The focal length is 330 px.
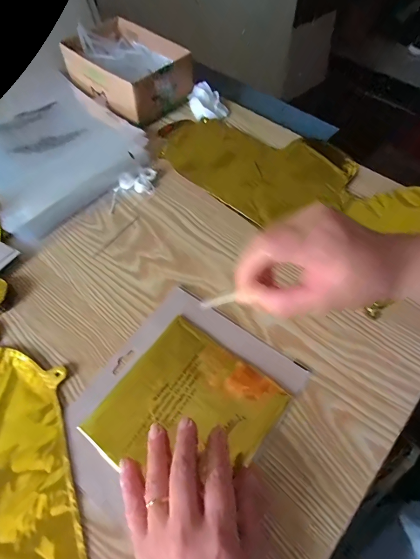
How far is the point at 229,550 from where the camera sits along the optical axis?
206 mm

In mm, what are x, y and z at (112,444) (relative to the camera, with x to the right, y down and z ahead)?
(-84, 143, 287)

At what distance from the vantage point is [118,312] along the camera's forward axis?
36.0 cm

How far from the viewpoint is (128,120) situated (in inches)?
20.57

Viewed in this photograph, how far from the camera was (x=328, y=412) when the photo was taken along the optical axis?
0.988ft

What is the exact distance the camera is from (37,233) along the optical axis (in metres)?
0.41

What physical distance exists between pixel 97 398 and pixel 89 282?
13.2 centimetres

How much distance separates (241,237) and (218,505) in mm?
277

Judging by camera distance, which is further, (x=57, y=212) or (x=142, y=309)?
(x=57, y=212)

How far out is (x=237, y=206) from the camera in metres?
0.44

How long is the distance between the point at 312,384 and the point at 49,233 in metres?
0.35

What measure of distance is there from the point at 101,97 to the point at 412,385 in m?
0.59

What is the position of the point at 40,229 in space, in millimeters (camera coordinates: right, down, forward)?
(-212, -63, 416)

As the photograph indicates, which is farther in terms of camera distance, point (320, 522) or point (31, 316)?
point (31, 316)

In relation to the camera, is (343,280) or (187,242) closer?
(343,280)

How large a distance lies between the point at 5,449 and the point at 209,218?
0.32m

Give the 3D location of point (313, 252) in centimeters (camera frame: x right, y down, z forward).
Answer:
(6.4, -1.6, 20.4)

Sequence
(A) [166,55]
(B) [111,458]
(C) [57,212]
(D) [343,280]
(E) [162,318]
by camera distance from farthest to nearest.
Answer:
1. (A) [166,55]
2. (C) [57,212]
3. (E) [162,318]
4. (B) [111,458]
5. (D) [343,280]

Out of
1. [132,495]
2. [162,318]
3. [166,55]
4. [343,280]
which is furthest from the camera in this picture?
[166,55]

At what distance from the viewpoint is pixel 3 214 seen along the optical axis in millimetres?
419

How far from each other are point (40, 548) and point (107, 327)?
0.601 ft

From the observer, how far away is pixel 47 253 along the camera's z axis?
15.87 inches

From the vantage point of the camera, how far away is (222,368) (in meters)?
0.32
